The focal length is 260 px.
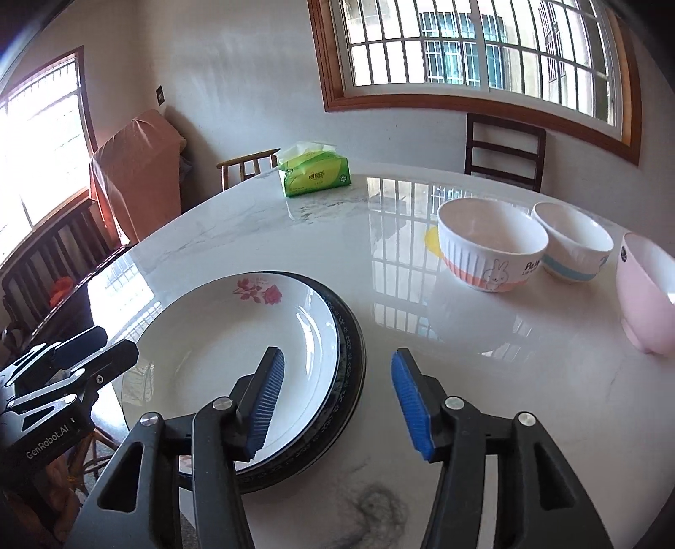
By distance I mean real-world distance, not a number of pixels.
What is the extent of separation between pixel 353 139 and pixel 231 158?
1.010 m

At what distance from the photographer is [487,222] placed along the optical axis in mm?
246

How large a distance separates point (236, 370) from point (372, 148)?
1208mm

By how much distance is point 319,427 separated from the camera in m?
0.117

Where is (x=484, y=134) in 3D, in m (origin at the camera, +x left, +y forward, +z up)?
(-0.603, 0.795, 0.617)

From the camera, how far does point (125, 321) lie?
0.259 meters

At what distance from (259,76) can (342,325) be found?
1632 millimetres

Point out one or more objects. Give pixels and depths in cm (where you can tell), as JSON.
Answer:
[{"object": "pink bowl", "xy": [650, 296]}, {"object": "blue band", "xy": [571, 271]}, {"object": "green tissue pack", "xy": [314, 172], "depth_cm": 46.1}, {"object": "red rose", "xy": [272, 294], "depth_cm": 21.8}, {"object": "dark blue-rimmed plate", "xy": [350, 371], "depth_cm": 14.7}, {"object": "white marble table", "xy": [464, 379], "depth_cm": 16.1}]

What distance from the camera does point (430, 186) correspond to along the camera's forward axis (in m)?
0.456

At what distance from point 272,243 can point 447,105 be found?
3.229ft

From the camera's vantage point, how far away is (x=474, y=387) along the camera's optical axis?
0.155m

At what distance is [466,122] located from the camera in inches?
31.85

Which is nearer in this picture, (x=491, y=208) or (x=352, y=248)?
(x=491, y=208)

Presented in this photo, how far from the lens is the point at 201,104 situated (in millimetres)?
1426

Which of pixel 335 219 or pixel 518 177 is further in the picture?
pixel 518 177

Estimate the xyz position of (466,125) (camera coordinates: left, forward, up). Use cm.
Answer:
(-53.4, 81.6, 66.0)

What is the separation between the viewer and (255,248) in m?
0.344

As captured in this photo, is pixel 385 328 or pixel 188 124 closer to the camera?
pixel 385 328
